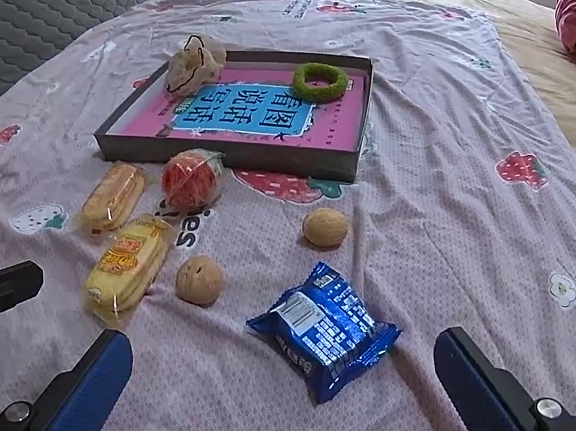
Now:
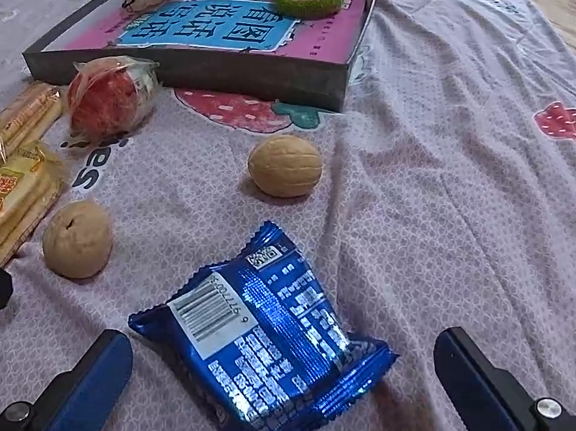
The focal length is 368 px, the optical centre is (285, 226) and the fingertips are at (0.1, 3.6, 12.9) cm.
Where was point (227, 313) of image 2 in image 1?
[308, 311]
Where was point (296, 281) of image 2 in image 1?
[343, 292]
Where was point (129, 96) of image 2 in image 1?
[211, 181]
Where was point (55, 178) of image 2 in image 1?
[166, 240]
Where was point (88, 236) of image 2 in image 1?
[212, 277]
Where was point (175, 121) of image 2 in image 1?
[241, 196]
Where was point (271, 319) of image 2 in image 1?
[332, 312]
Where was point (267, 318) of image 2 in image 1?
[330, 312]
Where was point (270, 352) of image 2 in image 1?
[334, 329]
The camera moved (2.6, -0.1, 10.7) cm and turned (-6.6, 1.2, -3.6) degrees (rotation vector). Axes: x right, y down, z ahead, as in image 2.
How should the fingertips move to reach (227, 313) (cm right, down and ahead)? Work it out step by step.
Same point in image 1: (308, 311)
Lens distortion: small
Without the rotation = (308, 311) rotated by (6.6, -1.2, 3.6) degrees = (296, 268)
Disparity in x = 296 - 227 = 69 px
Pixels from centre = 296 - 285 = 11 px
Depth = (focal length * move right - pixels from centre * move ahead) / disparity = (368 * 2.6 - 11 * 10.7) / 69 = (956.8 - 117.7) / 69 = 839.1 / 69 = 12.2 cm
Right of the camera = (x - centre x) * depth / focal length = (227 - 285) * 12.2 / 368 = -1.9 cm
Down from the camera = (y - centre y) * depth / focal length = (313 - 226) * 12.2 / 368 = 2.9 cm
Offset = (right, down, depth) - fingertips = (-1.9, 2.9, 12.2) - (0.1, 3.6, 12.9) = (-2.0, -0.7, -0.7) cm
Between the fingers? maybe
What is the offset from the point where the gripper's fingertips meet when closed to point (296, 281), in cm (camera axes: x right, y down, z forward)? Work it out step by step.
Same point in image 1: (343, 292)
Lens distortion: small
Without the rotation = (343, 292) rotated by (6.6, -1.2, 3.6) degrees = (331, 252)
Disparity in x = 331 - 296 = 35 px
Pixels from centre = 331 - 285 = 46 px
Depth = (focal length * move right - pixels from centre * move ahead) / disparity = (368 * 2.6 - 46 * 10.7) / 35 = (956.8 - 492.2) / 35 = 464.6 / 35 = 13.3 cm
Right of the camera = (x - centre x) * depth / focal length = (296 - 285) * 13.3 / 368 = 0.4 cm
Down from the camera = (y - centre y) * depth / focal length = (281 - 226) * 13.3 / 368 = 2.0 cm
Offset = (right, down, depth) - fingertips = (0.4, 2.0, 13.3) - (0.1, 3.6, 12.9) = (0.3, -1.6, 0.4) cm
Between the fingers? maybe
